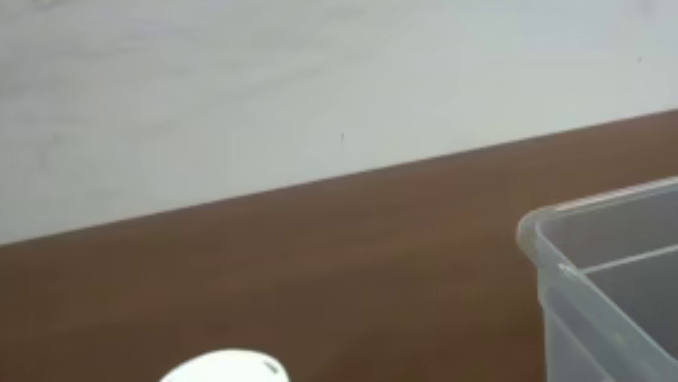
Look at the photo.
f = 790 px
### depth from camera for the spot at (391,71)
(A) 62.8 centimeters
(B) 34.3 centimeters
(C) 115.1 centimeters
(A)

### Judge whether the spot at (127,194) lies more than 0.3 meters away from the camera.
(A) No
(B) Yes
(B)

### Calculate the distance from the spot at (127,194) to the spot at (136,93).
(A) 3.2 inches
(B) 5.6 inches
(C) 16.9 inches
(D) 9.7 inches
(A)

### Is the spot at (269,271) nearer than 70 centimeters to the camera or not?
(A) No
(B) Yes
(B)

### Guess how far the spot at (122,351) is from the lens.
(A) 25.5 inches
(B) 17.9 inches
(B)

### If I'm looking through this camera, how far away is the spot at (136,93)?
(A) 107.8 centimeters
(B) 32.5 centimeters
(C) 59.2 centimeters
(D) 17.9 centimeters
(C)

